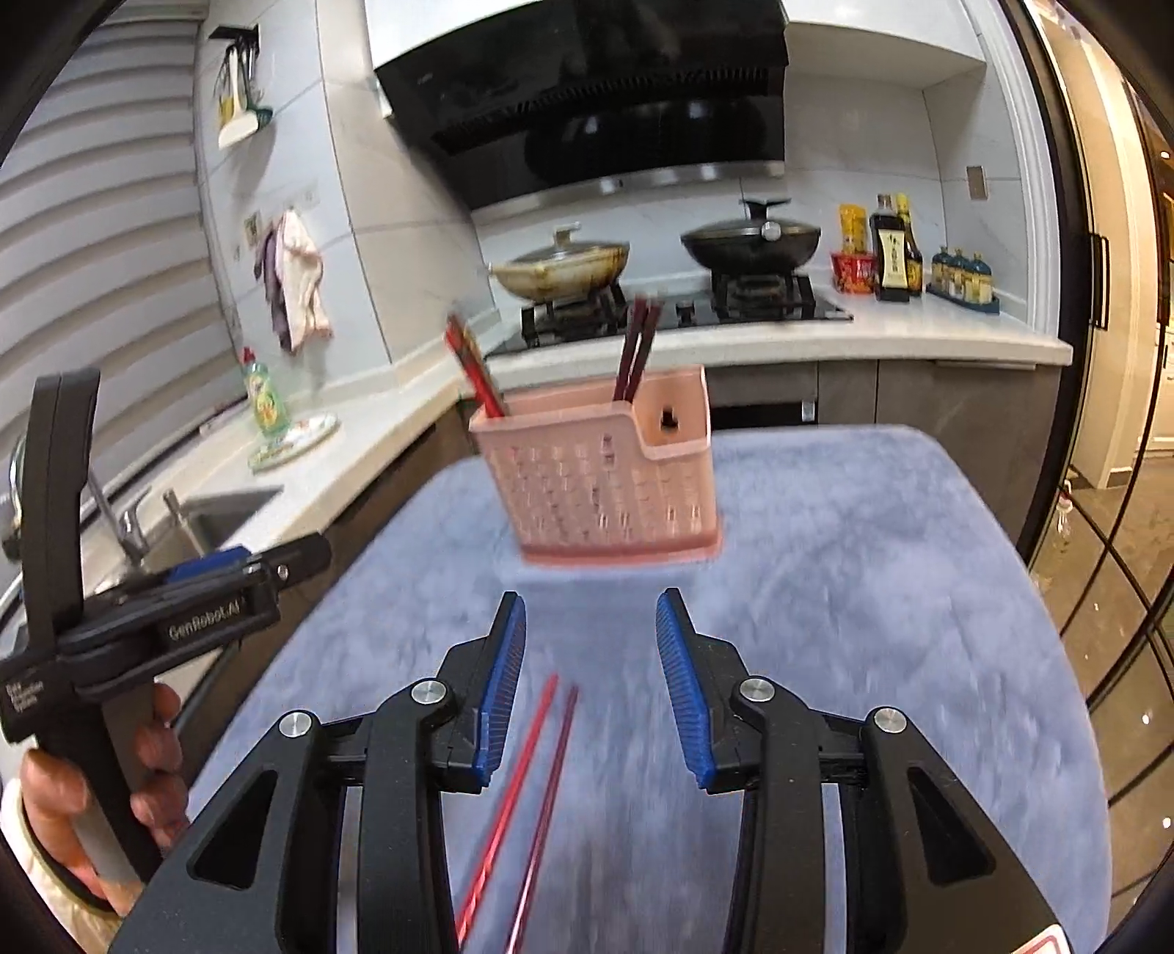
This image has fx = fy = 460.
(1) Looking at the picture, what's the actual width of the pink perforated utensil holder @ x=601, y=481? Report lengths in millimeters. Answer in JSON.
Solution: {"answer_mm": 176}
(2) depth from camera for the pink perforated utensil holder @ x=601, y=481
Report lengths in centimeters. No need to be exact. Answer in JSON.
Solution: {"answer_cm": 35}
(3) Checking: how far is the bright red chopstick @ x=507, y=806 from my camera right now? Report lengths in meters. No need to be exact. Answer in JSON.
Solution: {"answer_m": 0.22}
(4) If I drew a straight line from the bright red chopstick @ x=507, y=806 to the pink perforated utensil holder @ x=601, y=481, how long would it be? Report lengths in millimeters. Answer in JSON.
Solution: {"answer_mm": 240}
